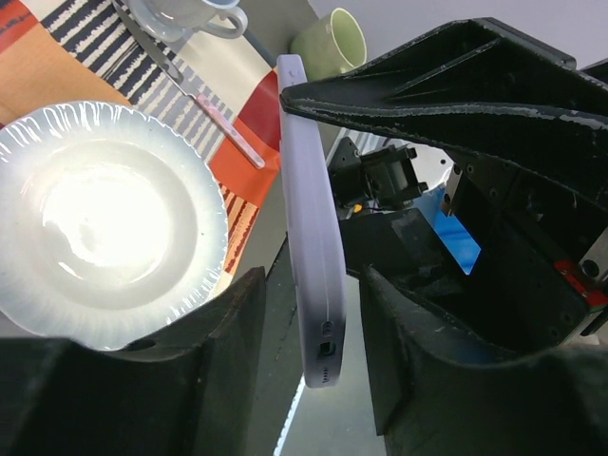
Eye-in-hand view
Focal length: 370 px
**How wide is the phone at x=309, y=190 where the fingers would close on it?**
about 0.5 inches

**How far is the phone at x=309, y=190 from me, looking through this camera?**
about 4.2 inches

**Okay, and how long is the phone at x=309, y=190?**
about 3.7 inches

